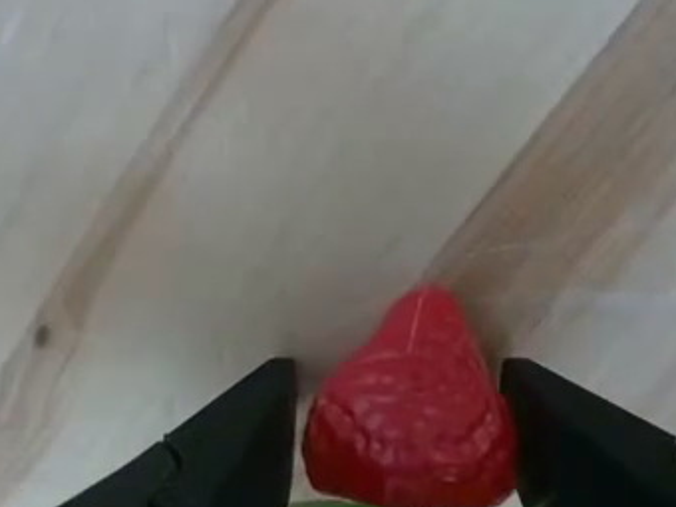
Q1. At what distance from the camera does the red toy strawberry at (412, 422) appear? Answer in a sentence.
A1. The red toy strawberry at (412, 422) sits about 9 centimeters away.

